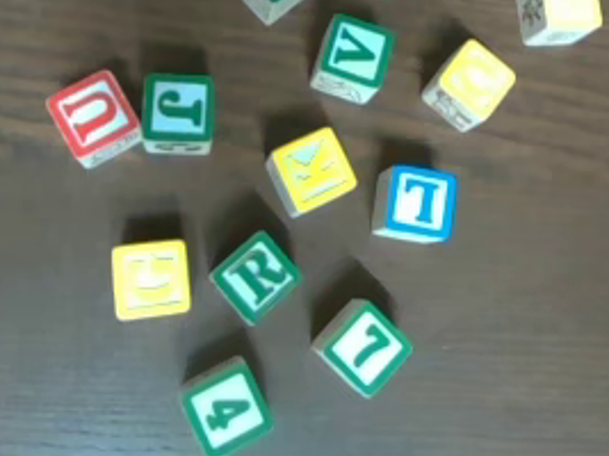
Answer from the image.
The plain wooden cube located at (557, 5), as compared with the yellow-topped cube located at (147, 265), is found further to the right in the image.
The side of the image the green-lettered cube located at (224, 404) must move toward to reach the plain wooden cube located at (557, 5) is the right.
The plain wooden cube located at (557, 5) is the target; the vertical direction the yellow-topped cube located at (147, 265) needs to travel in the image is up.
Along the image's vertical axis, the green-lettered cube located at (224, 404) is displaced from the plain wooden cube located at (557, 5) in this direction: down.
